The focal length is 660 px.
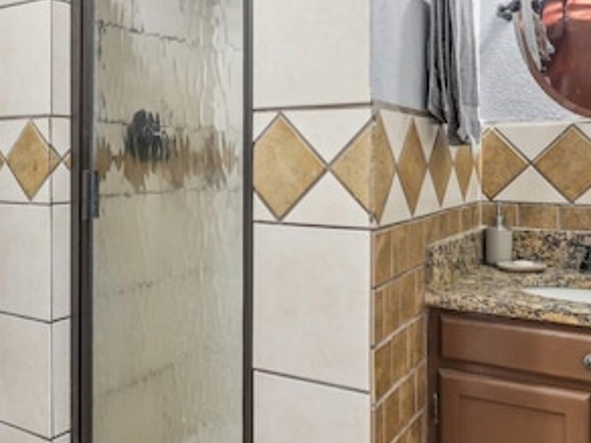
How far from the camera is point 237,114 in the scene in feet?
5.20

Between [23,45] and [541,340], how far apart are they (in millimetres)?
1541

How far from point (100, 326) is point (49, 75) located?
71 centimetres

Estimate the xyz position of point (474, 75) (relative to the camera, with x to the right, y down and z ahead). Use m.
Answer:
(0.48, -0.40, 1.83)

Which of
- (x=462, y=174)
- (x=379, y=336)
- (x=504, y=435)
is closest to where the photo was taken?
(x=379, y=336)

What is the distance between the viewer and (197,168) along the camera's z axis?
5.47 ft

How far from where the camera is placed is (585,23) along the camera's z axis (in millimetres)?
2050

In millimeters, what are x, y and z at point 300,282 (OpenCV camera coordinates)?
(7, 127, 1463)

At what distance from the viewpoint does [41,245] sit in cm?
180

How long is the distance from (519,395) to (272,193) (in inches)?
29.9

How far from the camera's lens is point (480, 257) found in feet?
6.99

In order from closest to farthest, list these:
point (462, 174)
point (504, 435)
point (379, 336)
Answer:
point (379, 336) → point (504, 435) → point (462, 174)

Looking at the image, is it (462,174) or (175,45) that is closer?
(175,45)

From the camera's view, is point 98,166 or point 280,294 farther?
point 98,166

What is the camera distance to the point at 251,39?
4.96ft

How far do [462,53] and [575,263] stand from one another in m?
0.80

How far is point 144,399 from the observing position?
5.94 feet

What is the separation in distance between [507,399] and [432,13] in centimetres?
94

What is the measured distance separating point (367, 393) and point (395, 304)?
21 centimetres

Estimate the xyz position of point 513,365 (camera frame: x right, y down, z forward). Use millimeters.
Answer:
(505, 331, 1663)

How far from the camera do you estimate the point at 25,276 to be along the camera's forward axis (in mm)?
1833

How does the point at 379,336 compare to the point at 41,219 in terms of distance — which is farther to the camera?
the point at 41,219

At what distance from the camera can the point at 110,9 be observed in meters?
1.73
